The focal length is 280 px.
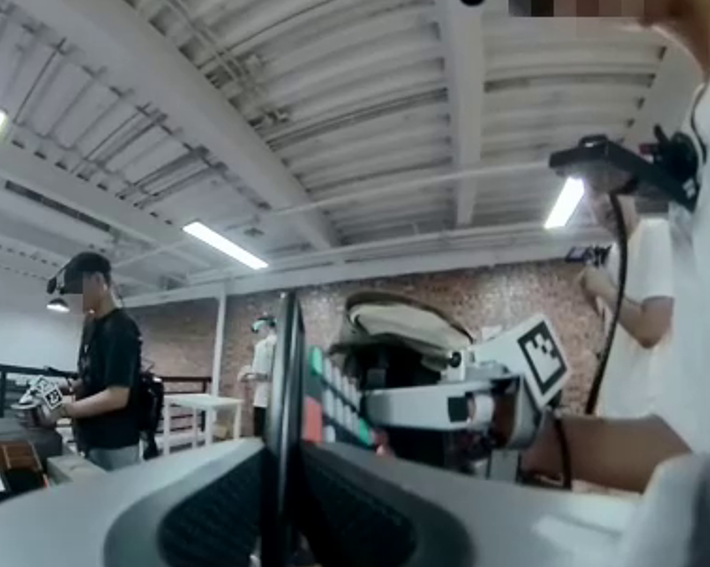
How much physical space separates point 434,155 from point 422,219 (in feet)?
3.871

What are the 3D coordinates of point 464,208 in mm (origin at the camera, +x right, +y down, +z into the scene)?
(1116, -752, 2914)

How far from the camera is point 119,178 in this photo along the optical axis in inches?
85.31

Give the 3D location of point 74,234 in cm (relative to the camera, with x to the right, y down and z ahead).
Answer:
(-337.1, -69.6, 238.0)

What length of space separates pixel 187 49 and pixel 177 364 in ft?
14.296

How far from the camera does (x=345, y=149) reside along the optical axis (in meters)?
2.435

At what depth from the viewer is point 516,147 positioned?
97.99 inches

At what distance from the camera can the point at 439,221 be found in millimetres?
3759

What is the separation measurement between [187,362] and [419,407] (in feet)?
15.643

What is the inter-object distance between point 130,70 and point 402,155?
219.2cm

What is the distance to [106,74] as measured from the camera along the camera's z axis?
118.9 centimetres

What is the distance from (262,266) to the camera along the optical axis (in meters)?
3.264

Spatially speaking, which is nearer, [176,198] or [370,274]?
[176,198]

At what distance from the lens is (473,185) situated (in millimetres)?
2549

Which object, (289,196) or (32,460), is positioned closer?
(32,460)

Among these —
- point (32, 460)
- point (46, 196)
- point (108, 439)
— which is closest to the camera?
point (32, 460)

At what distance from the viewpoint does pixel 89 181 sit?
6.745 feet

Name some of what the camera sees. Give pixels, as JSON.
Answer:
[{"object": "calculator", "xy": [283, 396]}]
